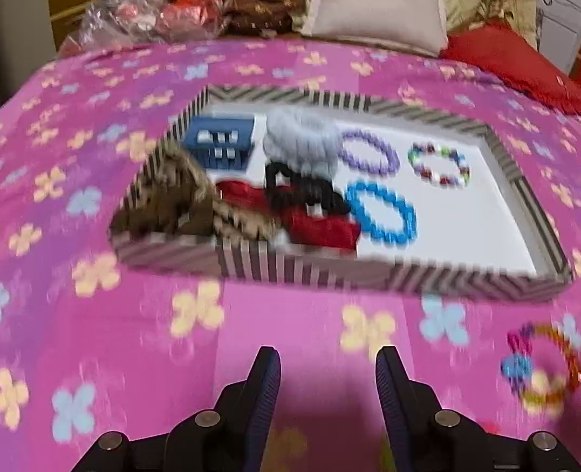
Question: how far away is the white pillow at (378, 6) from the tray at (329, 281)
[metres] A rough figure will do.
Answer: 0.87 m

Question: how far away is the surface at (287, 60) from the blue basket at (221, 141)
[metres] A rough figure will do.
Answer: 0.32 m

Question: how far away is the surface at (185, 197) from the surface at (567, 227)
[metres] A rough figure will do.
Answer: 0.38 m

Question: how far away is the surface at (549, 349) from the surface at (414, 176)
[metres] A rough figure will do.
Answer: 0.20 m

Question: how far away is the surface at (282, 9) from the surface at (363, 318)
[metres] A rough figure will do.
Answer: 0.84 m

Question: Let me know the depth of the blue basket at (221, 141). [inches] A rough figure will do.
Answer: 12 in

